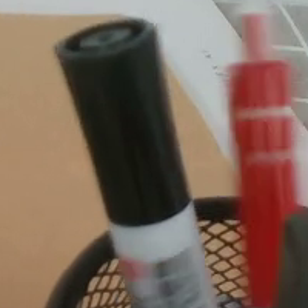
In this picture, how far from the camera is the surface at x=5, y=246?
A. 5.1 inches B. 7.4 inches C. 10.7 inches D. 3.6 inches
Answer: C
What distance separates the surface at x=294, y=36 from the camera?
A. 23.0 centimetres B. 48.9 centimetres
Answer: B
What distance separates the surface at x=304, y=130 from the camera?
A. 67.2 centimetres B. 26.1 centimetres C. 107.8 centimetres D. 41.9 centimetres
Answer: D
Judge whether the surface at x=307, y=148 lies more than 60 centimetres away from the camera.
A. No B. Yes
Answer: A
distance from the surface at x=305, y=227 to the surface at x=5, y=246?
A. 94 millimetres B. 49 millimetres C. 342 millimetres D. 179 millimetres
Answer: D
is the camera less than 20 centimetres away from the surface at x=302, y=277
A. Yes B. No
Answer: A
